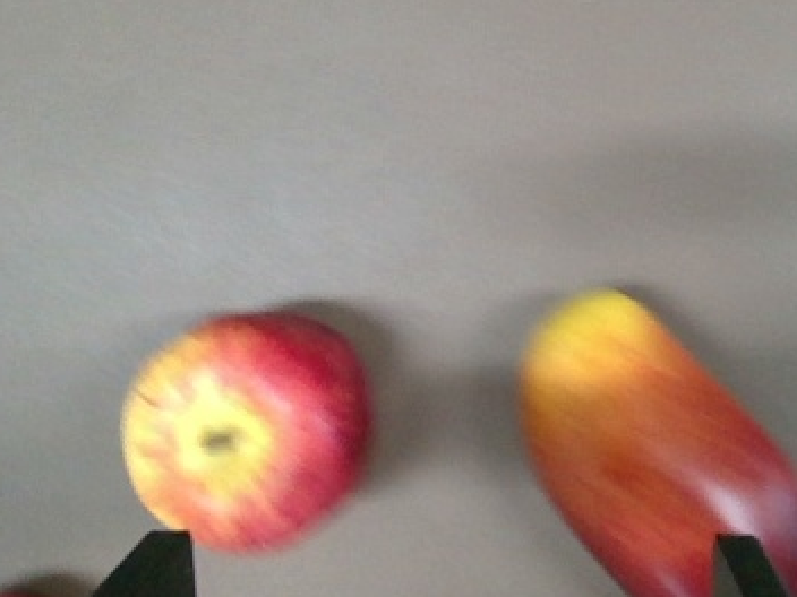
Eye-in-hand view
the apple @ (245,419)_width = 6.8 cm
